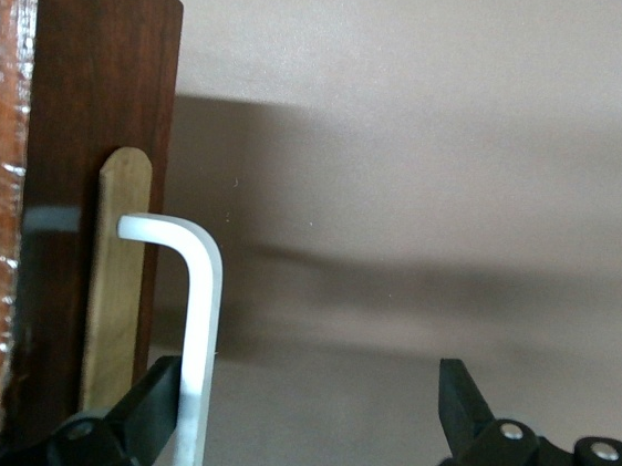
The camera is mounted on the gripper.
Prompt: Am I, at my fingertips, closer than 0.06 metres to the white bar handle?
Response: no

